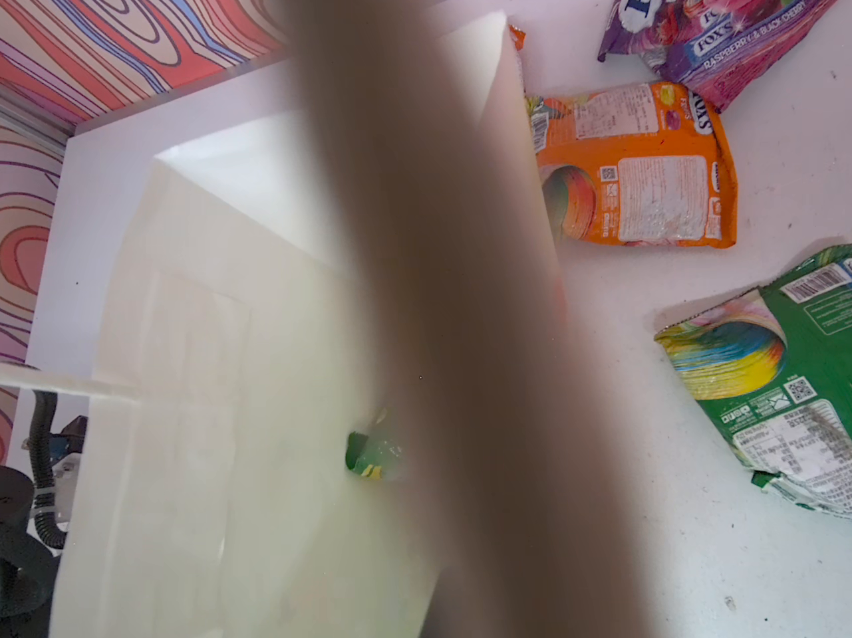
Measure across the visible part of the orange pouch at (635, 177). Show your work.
Physical size: about 11.9 cm
Edge pixels: (625, 86), (643, 244)
Apparent size = sqrt((643 - 625)^2 + (244 - 86)^2) = 159 px
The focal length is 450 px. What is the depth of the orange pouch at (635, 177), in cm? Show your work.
Distance from the camera = focal length * physical size / apparent size = 450 * 11.9 / 159 = 33.7 cm
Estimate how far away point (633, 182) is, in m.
0.323
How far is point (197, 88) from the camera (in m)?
0.604
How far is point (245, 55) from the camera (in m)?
0.577
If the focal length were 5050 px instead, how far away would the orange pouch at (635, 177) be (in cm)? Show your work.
Distance from the camera = focal length * physical size / apparent size = 5050 * 11.9 / 159 = 378.0 cm
